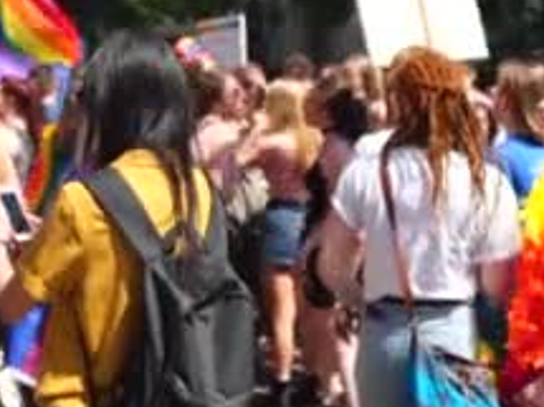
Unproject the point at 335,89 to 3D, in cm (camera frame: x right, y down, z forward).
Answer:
(28, -51, 766)

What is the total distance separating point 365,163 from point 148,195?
1566mm

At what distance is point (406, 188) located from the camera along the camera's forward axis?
16.5ft

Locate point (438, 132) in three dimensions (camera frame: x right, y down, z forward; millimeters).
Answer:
(485, -207, 5042)

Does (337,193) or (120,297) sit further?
(337,193)

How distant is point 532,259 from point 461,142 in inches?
17.3

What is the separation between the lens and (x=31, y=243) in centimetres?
374

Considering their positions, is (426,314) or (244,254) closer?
(426,314)

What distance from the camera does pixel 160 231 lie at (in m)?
3.72

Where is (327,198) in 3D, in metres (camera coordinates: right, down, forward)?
(0.25, -0.02, 7.83)

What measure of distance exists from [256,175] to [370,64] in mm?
1374

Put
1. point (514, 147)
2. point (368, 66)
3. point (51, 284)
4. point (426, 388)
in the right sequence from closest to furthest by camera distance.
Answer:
point (51, 284) < point (426, 388) < point (514, 147) < point (368, 66)

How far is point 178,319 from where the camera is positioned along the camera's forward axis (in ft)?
12.0

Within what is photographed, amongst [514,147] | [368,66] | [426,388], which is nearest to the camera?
[426,388]

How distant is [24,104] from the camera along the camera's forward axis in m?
10.6

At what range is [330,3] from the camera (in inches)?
1288

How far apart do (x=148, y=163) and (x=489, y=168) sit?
1.61 meters

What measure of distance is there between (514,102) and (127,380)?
3.04 m

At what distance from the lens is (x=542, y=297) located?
520 cm

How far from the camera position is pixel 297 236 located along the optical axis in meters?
8.55

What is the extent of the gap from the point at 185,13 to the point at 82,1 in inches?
92.5

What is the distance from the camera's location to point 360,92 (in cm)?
769

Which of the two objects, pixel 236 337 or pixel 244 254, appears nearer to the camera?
pixel 236 337
